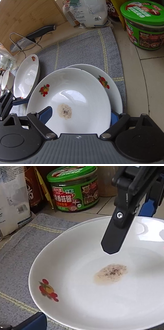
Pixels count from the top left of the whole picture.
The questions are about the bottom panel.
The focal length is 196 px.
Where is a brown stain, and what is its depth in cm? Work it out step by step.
Pixel: (119, 275)
Edge pixels: (94, 278), (126, 269)
Apparent size = sqrt((126 - 94)^2 + (278 - 269)^2) = 33 px
Real size: about 3.4 cm
Distance from the camera = focal length * real size / apparent size = 196 * 3.4 / 33 = 20.2 cm
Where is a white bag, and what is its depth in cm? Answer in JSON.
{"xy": [4, 197], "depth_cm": 30.6}
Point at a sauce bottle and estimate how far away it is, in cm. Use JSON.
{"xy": [29, 181], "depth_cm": 34.7}
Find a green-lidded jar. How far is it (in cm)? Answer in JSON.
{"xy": [74, 186], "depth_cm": 33.8}
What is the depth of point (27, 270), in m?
0.267
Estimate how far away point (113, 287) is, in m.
0.182
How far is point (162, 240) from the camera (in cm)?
21.2
